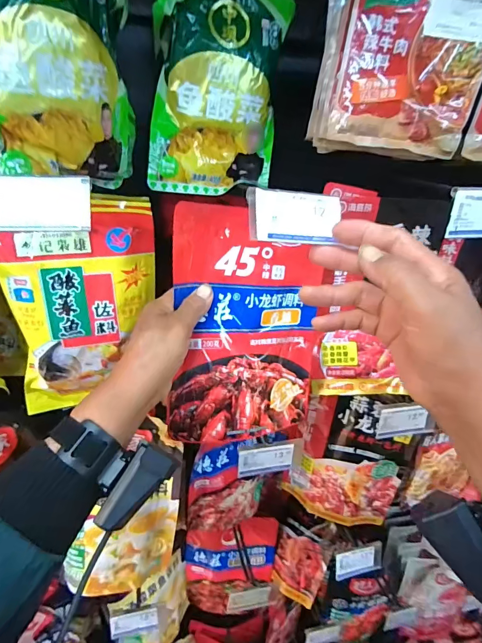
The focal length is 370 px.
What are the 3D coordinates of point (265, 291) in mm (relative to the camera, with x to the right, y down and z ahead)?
(28, -34, 423)

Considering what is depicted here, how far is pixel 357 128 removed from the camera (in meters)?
0.369

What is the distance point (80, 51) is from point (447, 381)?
0.394 metres

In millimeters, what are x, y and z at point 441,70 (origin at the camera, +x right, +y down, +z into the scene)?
(183, -230, 342)

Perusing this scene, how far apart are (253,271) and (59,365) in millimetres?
239

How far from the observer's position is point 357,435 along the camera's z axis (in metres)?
0.564

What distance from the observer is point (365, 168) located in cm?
59.4

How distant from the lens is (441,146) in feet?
1.199

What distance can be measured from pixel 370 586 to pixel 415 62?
37.37 inches

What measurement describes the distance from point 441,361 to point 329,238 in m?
0.128

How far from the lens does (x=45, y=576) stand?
286mm

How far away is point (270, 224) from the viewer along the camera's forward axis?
295 mm

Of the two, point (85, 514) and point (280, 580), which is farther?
point (280, 580)

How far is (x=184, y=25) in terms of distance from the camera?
387 mm

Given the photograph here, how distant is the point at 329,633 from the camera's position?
26.78 inches

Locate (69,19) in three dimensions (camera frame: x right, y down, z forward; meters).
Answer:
(-0.144, -0.252, 0.313)

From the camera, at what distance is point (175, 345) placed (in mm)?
347

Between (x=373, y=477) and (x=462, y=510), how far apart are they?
14.88 inches

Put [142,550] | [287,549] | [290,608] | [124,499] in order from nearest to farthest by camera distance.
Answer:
[124,499], [142,550], [287,549], [290,608]

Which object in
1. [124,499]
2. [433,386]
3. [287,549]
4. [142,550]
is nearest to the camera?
[433,386]

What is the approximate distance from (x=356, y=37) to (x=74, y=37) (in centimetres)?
24.8

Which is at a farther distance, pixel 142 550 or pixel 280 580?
pixel 280 580

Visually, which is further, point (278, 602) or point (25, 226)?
point (278, 602)
